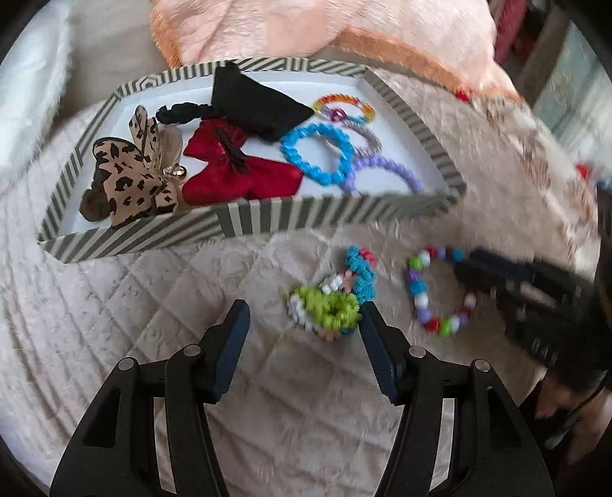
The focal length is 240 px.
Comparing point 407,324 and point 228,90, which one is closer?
point 407,324

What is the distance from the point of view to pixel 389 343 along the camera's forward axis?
8.3cm

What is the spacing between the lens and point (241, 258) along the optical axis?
5.53 inches

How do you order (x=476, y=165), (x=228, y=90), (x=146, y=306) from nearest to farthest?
(x=146, y=306)
(x=228, y=90)
(x=476, y=165)

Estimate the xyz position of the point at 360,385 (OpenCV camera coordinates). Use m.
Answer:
(0.032, 0.075, 0.112)

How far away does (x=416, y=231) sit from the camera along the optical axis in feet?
0.550

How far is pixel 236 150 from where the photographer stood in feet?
0.498

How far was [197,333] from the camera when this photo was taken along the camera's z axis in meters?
0.116

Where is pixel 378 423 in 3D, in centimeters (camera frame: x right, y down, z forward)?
(4.3, 9.8, 10.2)

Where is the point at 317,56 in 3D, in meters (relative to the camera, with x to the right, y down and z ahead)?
(0.026, -0.339, 0.309)

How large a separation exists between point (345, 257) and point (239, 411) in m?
0.111

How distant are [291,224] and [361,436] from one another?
13.3 cm

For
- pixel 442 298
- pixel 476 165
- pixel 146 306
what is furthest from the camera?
pixel 476 165

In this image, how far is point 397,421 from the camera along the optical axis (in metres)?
0.103

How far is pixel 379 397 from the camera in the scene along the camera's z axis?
0.360 ft

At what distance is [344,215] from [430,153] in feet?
0.395

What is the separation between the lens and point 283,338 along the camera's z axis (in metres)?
0.121

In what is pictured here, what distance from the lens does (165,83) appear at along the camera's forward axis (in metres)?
0.198

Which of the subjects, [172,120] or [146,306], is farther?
[172,120]

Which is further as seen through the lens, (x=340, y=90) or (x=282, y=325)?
(x=340, y=90)

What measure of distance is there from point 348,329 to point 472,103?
679 millimetres

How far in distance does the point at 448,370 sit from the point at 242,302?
9.7 centimetres

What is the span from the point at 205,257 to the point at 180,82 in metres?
0.238
